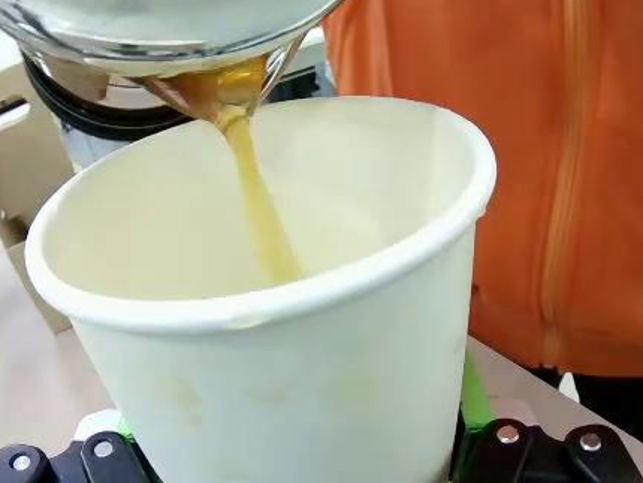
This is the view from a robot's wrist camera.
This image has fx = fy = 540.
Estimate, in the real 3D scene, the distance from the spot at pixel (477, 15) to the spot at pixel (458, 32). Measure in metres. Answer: 0.016m
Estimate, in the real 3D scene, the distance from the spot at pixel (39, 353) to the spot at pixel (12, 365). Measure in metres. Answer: 0.027m
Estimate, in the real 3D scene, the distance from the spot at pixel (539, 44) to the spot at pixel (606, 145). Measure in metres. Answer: 0.061m
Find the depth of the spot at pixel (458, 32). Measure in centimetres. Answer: 27.3cm
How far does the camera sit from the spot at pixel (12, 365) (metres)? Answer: 0.403m
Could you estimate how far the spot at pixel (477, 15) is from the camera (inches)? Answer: 10.3in
